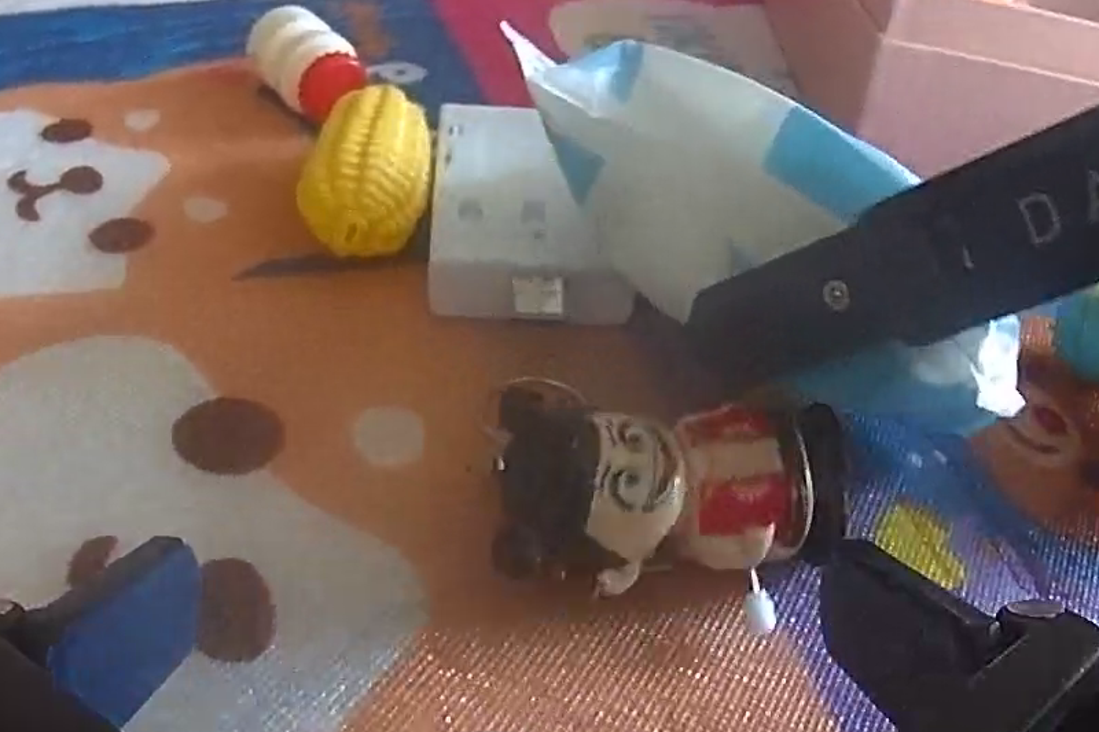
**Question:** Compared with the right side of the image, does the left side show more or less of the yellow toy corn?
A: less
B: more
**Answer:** B: more

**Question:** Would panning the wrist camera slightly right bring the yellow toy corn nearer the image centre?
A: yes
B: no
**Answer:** B: no

